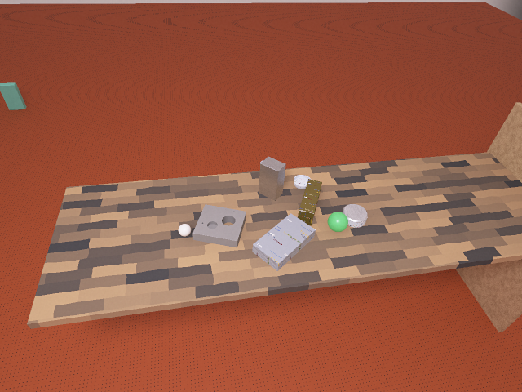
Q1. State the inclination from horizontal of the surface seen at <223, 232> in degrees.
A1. 0

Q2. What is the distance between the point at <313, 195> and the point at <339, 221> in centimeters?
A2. 14

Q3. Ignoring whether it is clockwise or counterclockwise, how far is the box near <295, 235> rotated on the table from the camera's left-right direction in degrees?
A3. 48

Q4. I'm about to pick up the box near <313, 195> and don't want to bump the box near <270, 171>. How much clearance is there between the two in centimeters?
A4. 8

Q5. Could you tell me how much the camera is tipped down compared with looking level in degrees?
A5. 44

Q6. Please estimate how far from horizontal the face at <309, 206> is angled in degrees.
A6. 0

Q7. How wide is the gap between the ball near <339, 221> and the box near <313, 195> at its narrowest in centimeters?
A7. 5

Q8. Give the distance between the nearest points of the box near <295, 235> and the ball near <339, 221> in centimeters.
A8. 6

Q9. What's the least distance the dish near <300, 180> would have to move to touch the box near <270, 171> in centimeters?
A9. 6

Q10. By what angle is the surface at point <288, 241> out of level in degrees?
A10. 0

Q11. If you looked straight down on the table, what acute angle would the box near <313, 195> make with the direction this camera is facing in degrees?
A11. 14

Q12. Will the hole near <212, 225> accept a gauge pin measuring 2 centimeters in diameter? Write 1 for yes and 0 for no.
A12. 1

